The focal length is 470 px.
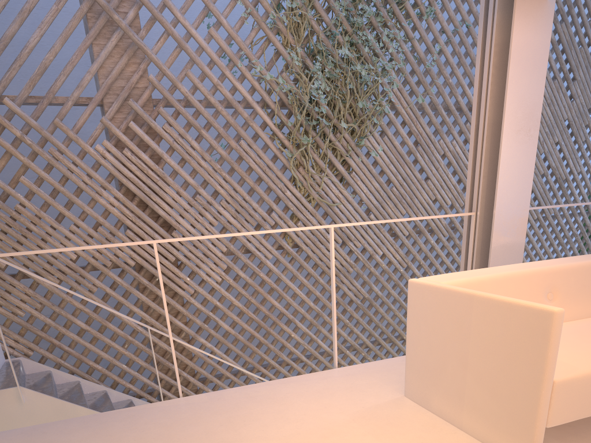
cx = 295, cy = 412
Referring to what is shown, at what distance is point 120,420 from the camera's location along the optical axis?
1.42 m

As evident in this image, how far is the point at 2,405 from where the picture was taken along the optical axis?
2046mm

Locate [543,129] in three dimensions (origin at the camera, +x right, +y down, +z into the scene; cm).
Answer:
(189, -215, 361)

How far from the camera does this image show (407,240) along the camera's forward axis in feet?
11.1

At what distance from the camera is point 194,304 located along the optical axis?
112 inches

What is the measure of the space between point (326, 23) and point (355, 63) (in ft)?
0.82

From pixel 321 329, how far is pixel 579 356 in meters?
2.33

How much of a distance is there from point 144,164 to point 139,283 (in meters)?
0.62

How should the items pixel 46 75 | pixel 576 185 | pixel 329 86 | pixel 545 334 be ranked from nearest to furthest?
pixel 545 334 < pixel 329 86 < pixel 46 75 < pixel 576 185

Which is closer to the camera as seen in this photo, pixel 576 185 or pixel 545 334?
pixel 545 334

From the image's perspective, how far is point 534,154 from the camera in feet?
5.24

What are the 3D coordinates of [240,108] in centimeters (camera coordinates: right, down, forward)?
(-30, -165, 258)

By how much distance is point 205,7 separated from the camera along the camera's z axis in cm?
241

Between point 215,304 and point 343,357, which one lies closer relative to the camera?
point 215,304

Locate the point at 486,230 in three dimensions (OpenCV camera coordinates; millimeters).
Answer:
(695, -663, 1730)

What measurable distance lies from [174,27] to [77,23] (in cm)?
46

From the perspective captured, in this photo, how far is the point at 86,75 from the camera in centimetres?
228

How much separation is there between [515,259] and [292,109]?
1740 mm

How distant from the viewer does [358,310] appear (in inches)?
136

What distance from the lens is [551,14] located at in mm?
1444

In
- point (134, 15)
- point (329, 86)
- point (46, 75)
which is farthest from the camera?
point (46, 75)

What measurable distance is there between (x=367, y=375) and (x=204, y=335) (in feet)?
10.1

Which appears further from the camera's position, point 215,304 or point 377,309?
point 377,309
